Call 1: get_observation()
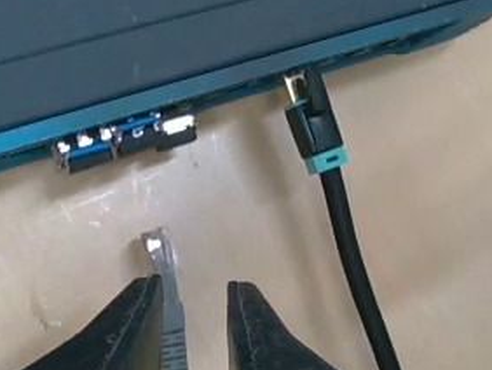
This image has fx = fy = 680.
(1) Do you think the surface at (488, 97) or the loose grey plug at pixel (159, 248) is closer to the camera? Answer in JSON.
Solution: {"result": "loose grey plug at pixel (159, 248)"}
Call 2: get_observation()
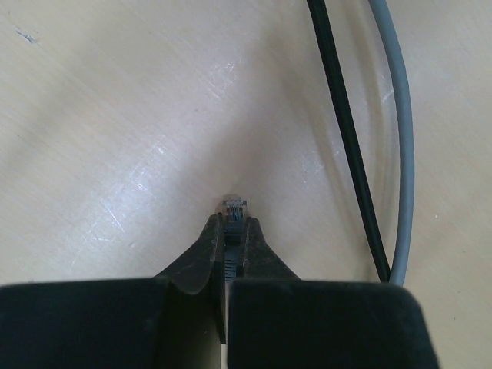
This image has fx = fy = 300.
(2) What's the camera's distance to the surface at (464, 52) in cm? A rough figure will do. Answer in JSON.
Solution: {"result_cm": 14}
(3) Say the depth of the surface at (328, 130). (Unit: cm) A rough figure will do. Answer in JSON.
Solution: {"result_cm": 15}
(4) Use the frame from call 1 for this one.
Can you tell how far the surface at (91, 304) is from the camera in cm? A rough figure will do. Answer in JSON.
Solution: {"result_cm": 20}
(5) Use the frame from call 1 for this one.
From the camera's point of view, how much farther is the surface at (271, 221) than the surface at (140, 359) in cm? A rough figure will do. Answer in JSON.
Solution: {"result_cm": 10}
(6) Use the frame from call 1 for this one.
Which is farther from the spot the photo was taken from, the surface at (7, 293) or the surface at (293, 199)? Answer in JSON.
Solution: {"result": "surface at (293, 199)"}
